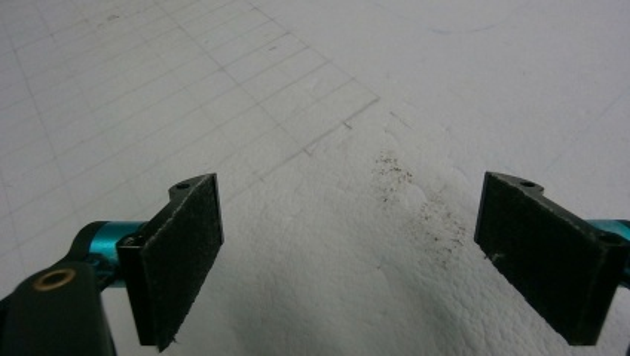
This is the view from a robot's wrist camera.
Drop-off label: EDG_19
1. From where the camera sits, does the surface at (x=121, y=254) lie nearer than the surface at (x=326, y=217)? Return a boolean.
True
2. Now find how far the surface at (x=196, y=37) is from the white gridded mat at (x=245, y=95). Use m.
About 0.068 m
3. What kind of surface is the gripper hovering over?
a pale, slightly textured flat surface
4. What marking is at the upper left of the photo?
a grid of thin lines
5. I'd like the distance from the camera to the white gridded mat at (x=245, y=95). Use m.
About 0.170 m
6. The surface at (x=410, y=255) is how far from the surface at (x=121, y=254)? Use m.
About 0.092 m
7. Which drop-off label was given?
EDG_19
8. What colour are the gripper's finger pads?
The finger pads are black.
